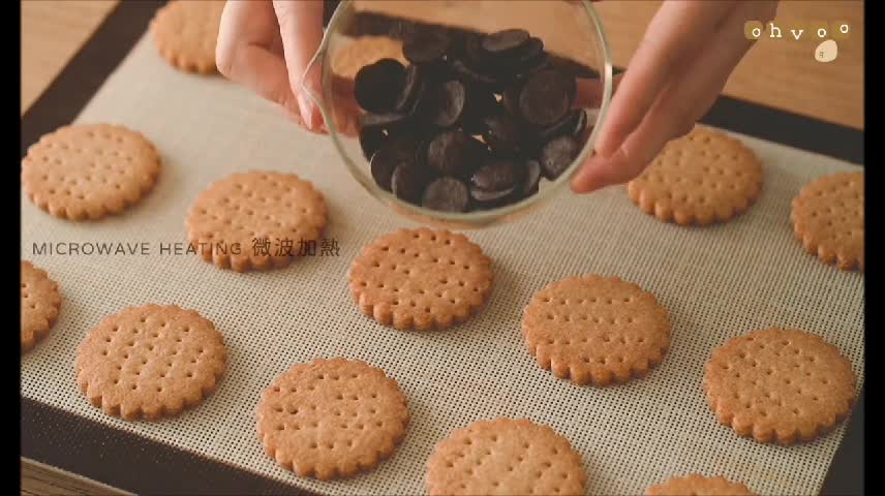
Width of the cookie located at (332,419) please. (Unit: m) Just about 0.057 metres.
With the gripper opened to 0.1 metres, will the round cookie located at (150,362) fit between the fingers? Yes
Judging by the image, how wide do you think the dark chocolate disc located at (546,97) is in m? Best guess: 0.022 metres.
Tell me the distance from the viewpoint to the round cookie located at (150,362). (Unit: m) Around 0.692 metres.
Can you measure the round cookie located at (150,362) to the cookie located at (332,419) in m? ~0.077 metres
